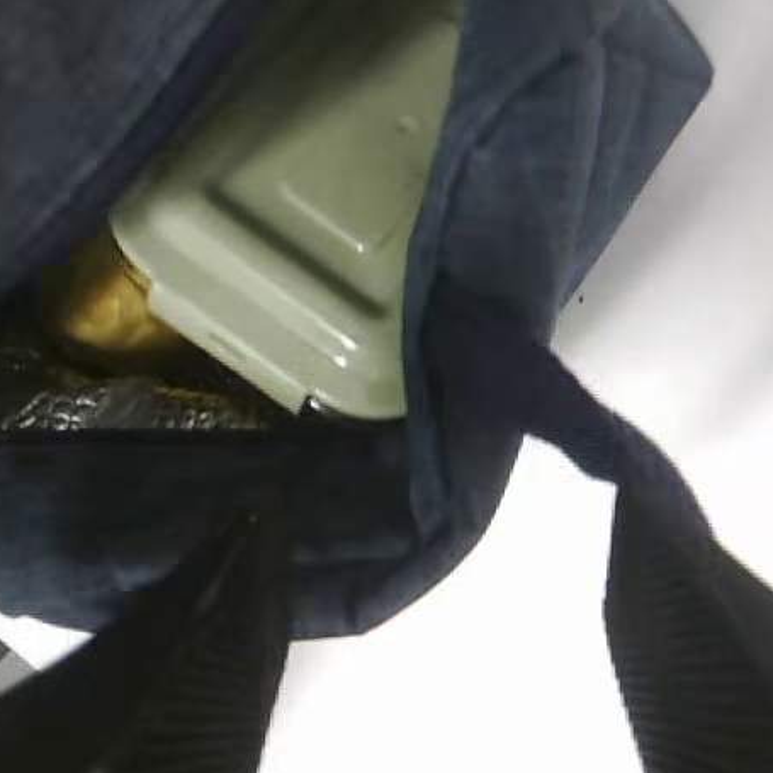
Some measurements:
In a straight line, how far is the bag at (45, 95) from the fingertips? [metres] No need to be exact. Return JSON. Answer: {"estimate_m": 0.09}
